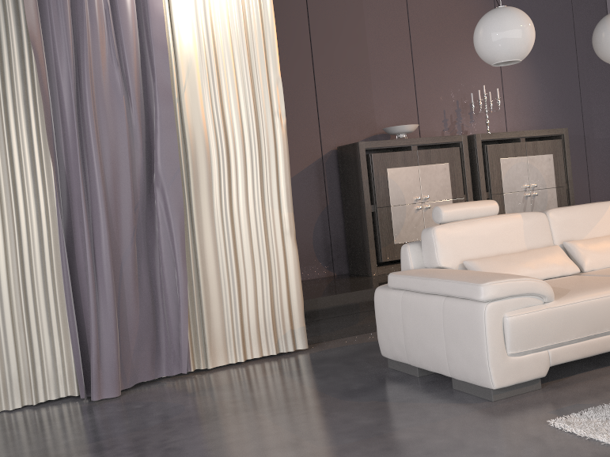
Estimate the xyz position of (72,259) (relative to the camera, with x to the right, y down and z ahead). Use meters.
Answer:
(-1.26, 0.17, 3.78)

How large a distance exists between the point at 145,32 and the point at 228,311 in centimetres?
171

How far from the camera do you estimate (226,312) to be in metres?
4.27

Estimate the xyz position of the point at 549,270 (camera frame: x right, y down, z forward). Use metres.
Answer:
(1.32, 0.22, 3.82)

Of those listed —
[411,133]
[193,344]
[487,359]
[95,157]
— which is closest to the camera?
[487,359]

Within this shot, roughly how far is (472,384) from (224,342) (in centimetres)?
163

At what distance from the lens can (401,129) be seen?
5817 mm

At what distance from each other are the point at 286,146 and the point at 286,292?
93cm

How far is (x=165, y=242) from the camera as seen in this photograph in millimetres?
3987

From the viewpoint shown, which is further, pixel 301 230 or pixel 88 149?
pixel 301 230

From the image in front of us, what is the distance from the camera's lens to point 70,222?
378 cm

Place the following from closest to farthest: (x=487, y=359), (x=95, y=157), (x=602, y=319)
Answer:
(x=487, y=359) < (x=602, y=319) < (x=95, y=157)

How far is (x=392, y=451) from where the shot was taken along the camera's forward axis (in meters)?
2.63

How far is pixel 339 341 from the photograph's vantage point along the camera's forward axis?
15.4 ft

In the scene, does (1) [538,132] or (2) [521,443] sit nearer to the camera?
(2) [521,443]

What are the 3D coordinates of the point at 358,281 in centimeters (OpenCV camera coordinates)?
(41, 40, 539)

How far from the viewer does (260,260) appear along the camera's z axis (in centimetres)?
437

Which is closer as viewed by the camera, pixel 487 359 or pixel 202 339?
pixel 487 359

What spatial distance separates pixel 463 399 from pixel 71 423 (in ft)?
6.12

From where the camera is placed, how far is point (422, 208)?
579cm

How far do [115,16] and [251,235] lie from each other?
1.50 meters

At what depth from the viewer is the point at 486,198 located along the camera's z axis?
611 cm
